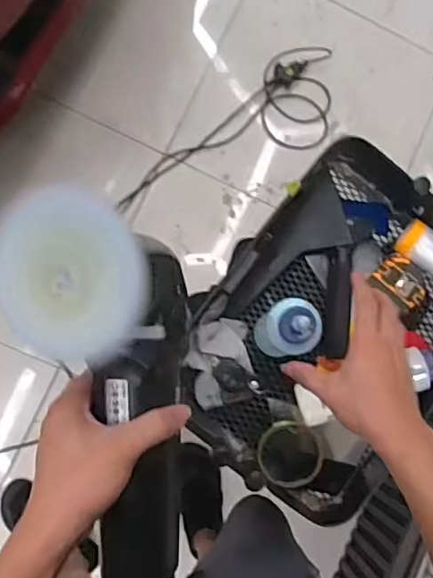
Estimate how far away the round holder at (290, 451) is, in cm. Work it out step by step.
Edges: (289, 421), (289, 490)
Physical span ≈ 9.1 cm
Apparent span = 490 − 421 = 69 px
Focal length ≈ 560 px
Depth = focal length × physical span ÷ apparent span = 560 × 9.1 ÷ 69 = 73.9 cm
